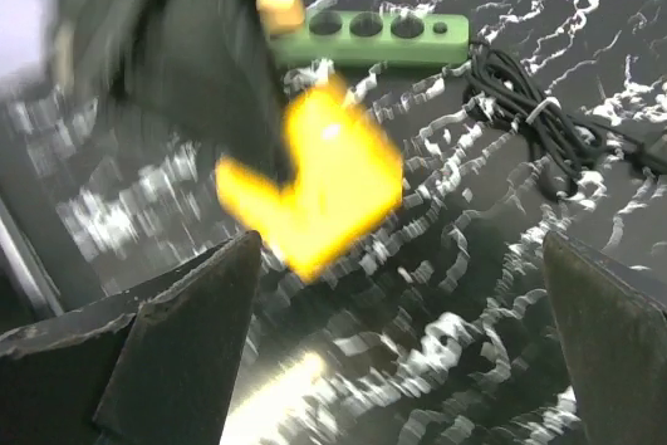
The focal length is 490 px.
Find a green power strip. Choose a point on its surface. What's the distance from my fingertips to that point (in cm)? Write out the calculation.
Where the fingertips would meet: at (399, 244), depth: about 14.9 cm
Green power strip: at (346, 37), depth: about 52.7 cm
Ahead = object depth - fingertip depth = 52.7 - 14.9 = 37.8 cm
Right of the fingertips: about -6.2 cm
Down from the fingertips: about -17.2 cm
Total distance = sqrt(ahead^2 + right^2 + down^2) = sqrt(37.8^2 + (-6.2)^2 + (-17.2)^2) = 42.0 cm
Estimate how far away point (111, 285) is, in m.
0.420
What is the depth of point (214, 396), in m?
0.114
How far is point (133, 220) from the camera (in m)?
0.453
